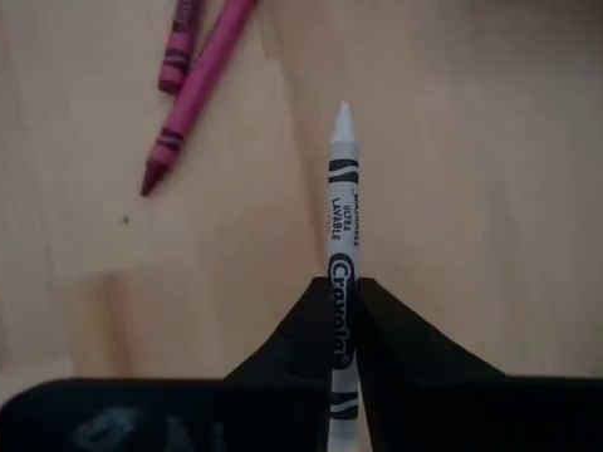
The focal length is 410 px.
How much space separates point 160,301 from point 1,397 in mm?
61

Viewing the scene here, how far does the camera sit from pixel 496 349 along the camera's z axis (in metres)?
0.15

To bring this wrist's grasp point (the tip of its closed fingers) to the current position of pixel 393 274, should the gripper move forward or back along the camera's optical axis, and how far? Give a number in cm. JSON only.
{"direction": "forward", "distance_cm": 3.8}

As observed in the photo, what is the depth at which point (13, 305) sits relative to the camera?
0.14 metres

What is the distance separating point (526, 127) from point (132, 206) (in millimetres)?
148

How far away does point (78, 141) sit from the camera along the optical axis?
0.14 m

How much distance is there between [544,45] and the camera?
0.508 ft

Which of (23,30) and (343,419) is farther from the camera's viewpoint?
(23,30)

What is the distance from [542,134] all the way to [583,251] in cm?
4.7

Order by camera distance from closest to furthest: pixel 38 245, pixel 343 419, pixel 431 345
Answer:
pixel 431 345
pixel 343 419
pixel 38 245

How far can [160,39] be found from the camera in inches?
5.72

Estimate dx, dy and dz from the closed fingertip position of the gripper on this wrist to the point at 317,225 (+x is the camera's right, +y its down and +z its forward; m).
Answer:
(-0.006, -0.020, 0.037)

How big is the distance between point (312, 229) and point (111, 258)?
0.07m

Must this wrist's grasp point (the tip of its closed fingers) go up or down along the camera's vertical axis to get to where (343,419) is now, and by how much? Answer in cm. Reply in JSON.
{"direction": "down", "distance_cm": 2.5}

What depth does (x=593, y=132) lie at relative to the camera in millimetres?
155

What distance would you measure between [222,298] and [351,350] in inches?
2.46

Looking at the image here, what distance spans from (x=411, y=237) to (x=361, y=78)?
0.06 m

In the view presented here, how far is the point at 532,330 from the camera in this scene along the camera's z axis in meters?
0.15

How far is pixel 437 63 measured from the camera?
152mm

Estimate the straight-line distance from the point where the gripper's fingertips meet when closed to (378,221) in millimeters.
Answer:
47

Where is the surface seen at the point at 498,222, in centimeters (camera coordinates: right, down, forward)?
(7.4, -0.1, 15.1)

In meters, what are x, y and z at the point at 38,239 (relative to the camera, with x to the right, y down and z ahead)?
(-0.090, 0.005, 0.140)

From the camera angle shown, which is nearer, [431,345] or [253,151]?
[431,345]

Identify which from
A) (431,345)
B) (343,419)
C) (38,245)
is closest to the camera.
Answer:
(431,345)

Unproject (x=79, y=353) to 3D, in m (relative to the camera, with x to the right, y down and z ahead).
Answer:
(-0.076, 0.044, 0.139)

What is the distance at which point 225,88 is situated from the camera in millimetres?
146

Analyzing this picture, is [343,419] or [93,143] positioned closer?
[343,419]
